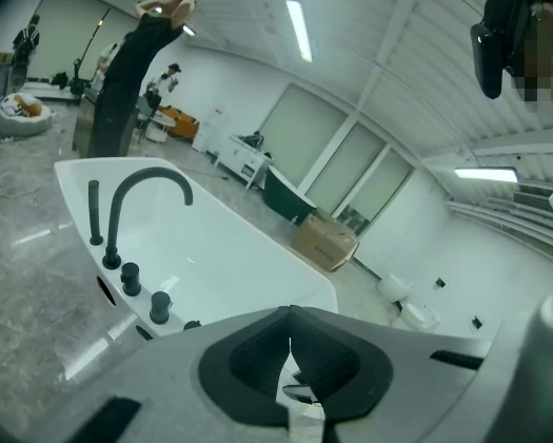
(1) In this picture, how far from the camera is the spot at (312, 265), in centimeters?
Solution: 218.9 centimeters
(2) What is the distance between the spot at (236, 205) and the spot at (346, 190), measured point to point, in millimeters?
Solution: 2403 millimeters
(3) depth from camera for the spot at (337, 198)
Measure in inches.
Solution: 135.7 inches
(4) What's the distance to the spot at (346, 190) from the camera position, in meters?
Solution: 3.352 meters
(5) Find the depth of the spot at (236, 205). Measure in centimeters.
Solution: 241.2 centimeters
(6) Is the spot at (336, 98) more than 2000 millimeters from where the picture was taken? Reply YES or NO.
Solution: YES
